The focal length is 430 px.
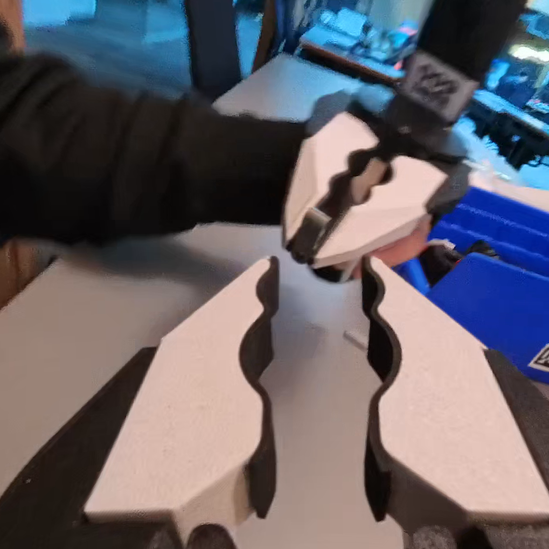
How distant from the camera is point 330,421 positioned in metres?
0.270

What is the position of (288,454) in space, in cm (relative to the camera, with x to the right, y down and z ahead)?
(1.0, 10.3, 24.2)

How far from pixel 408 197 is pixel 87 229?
240 mm

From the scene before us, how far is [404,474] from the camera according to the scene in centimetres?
6.5

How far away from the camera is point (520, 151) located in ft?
11.935

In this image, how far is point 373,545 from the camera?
0.208m

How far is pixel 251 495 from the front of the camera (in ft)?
0.236

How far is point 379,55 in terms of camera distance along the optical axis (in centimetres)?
497.4

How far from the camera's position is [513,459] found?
6.4 cm

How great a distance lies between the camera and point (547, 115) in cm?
434.4

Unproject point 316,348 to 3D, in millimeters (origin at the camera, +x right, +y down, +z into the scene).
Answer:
(35, 57, 326)

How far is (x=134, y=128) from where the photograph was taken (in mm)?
308

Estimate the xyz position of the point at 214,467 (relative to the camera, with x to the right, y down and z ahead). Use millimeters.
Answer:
(-9, 31, 68)
